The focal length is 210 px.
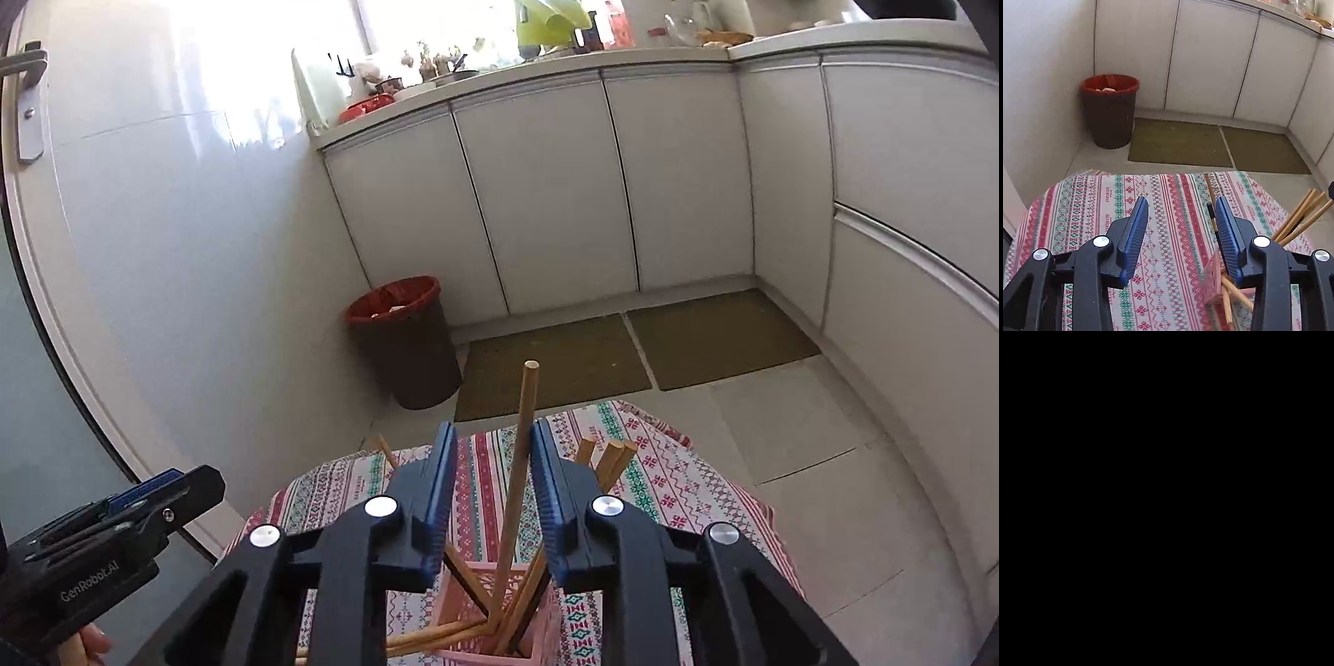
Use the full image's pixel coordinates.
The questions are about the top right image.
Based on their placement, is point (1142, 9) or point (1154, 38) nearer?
point (1142, 9)

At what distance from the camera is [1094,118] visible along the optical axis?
862 millimetres

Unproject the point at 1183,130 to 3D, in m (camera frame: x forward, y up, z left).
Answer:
(1.153, 0.197, -0.081)

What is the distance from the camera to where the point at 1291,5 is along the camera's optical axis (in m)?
0.974

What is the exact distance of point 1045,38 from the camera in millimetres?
441

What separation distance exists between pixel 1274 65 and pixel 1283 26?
234 mm

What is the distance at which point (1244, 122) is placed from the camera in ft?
3.888

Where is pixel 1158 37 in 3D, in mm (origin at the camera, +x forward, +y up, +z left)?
(856, 607, 58)

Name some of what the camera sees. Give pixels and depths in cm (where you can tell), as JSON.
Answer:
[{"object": "holder", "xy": [1213, 282]}, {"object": "red liner", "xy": [1120, 82], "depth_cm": 94.0}]

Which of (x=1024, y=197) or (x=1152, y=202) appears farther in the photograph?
(x=1024, y=197)

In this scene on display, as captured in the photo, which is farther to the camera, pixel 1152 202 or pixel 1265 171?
pixel 1265 171

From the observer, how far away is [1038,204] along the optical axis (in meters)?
0.377

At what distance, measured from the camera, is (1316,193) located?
0.215m

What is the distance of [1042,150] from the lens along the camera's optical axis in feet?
1.897

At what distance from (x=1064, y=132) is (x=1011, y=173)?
1.187 ft

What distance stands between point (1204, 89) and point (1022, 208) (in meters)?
0.989

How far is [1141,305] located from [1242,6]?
1.148m

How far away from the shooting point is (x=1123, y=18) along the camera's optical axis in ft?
2.569
